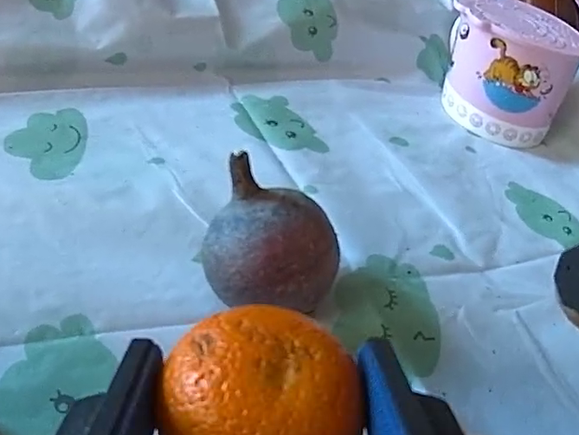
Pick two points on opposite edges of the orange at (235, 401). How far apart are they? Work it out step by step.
Physical span: about 4.2 cm
Edges: (160, 386), (362, 427)
Span in pixels = sqrt((362 - 160)^2 + (427 - 386)^2) = 206 px
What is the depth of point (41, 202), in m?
0.217
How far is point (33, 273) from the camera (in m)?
0.186
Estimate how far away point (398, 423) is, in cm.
8.6
